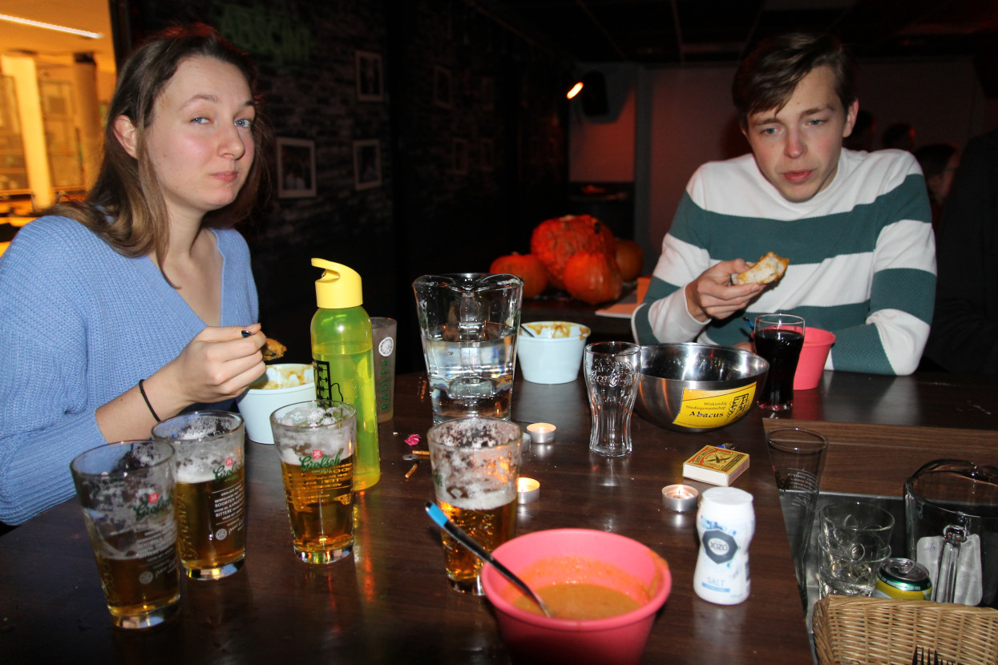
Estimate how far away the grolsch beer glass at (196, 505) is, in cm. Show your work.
Endpoints: (193, 411), (230, 574)
Physical size ≈ 20.6 cm
Size in pixels = √((230 − 193)² + (574 − 411)²) = 167 px
Focal length ≈ 660 px
Depth = focal length × physical size ÷ size in pixels = 660 × 20.6 ÷ 167 = 81.4 cm
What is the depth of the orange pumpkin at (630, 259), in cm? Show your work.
Endpoints: (628, 239), (628, 281)
Physical size ≈ 23.6 cm
Size in pixels = 281 − 239 = 42 px
Depth = focal length × physical size ÷ size in pixels = 660 × 23.6 ÷ 42 = 370.9 cm
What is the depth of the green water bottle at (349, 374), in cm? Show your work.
Endpoints: (340, 263), (353, 489)
Physical size ≈ 36.0 cm
Size in pixels = √((353 − 340)² + (489 − 263)²) = 226 px
Depth = focal length × physical size ÷ size in pixels = 660 × 36.0 ÷ 226 = 105.1 cm
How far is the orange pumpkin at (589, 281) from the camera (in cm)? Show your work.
Endpoints: (563, 278), (622, 278)
Physical size ≈ 28.0 cm
Size in pixels = 622 − 563 = 59 px
Depth = focal length × physical size ÷ size in pixels = 660 × 28.0 ÷ 59 = 313.2 cm
